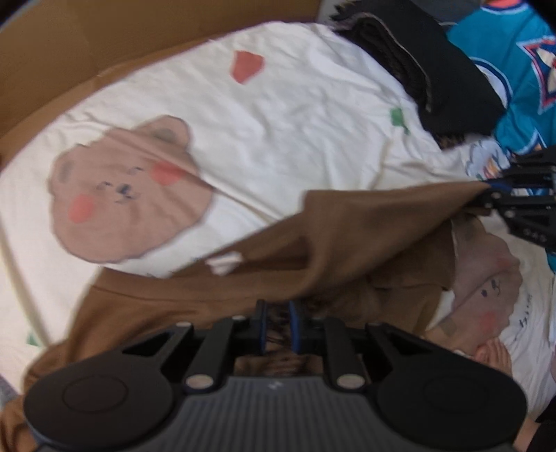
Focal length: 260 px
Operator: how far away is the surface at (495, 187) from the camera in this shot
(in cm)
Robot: 16
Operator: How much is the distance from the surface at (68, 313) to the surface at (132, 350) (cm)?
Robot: 21
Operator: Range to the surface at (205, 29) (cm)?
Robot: 32
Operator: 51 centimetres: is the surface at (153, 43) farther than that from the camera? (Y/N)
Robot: N
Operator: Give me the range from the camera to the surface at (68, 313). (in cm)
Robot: 19
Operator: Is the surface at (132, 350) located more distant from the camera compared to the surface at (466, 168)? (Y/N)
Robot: N
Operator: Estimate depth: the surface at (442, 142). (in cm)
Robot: 29
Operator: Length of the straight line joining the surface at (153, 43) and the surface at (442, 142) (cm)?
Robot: 49
